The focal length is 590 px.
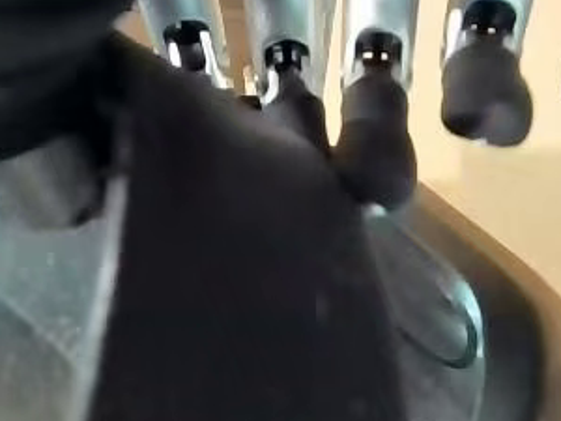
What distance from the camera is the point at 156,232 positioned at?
0.231ft

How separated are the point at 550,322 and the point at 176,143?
29.1 centimetres

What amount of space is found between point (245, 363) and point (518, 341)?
0.277m

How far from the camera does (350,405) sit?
0.085 metres

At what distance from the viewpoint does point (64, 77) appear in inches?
2.55

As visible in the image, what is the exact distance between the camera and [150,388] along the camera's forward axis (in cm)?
6.6

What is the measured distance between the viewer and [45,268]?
0.074 m

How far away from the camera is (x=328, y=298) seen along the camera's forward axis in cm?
8.7

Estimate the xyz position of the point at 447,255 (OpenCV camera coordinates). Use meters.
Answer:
(0.095, 0.025, 0.339)

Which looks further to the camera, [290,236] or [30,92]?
[290,236]

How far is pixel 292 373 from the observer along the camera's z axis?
7.9 cm

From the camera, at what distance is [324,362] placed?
0.083 metres

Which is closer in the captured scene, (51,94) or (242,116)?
(51,94)

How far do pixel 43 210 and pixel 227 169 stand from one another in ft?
0.077

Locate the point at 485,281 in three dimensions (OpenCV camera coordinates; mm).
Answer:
(111, 38, 325)

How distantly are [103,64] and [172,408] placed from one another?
0.040 m

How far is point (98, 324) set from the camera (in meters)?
0.065

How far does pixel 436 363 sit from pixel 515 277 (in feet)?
0.219

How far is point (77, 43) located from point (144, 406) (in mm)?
39

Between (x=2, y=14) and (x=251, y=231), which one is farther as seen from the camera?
(x=251, y=231)

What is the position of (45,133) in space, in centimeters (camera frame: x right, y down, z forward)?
(-2.6, -0.9, 6.7)
